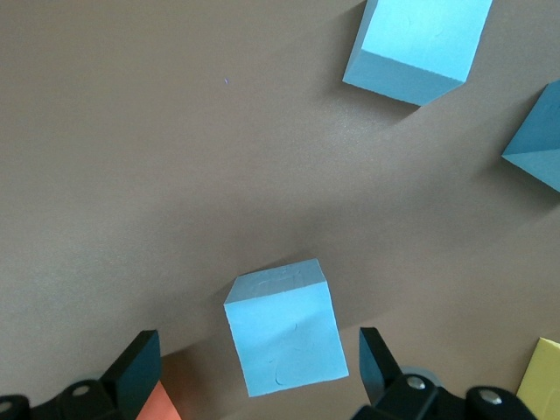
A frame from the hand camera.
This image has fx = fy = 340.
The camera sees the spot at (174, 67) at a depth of 242 mm.
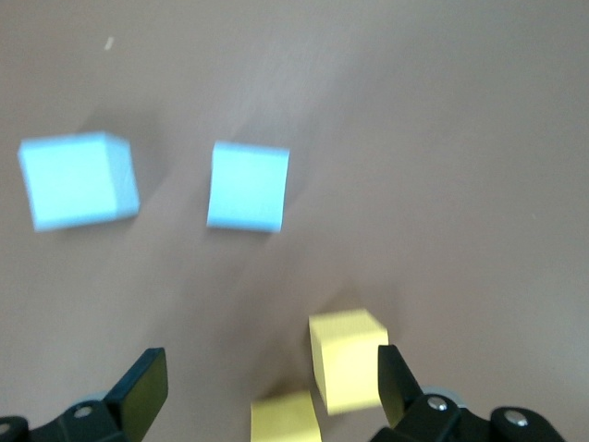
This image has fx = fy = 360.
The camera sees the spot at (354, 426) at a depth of 382 mm.
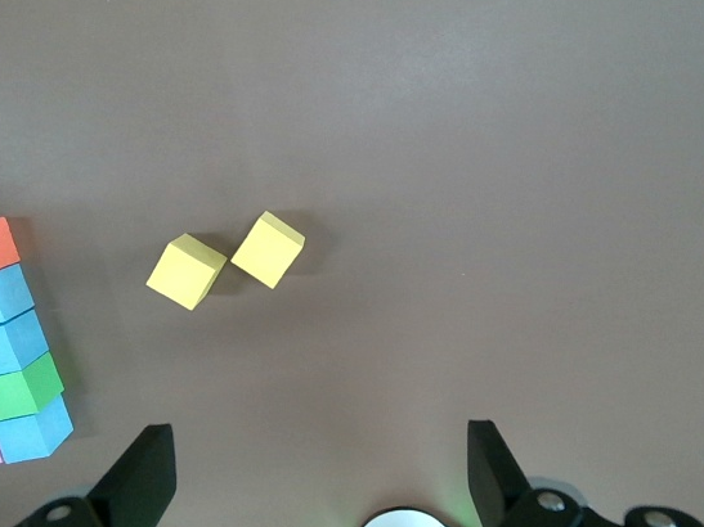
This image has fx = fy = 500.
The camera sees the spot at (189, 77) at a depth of 586 mm.
